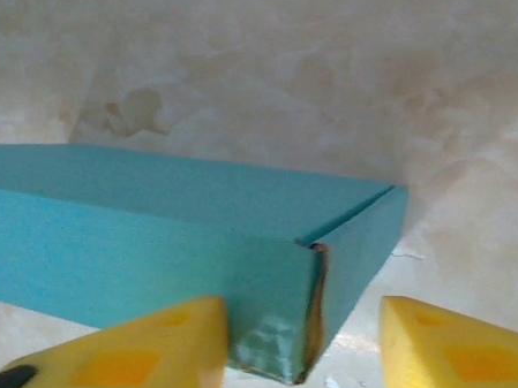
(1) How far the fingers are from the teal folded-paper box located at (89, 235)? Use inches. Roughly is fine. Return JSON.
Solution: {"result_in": 2}
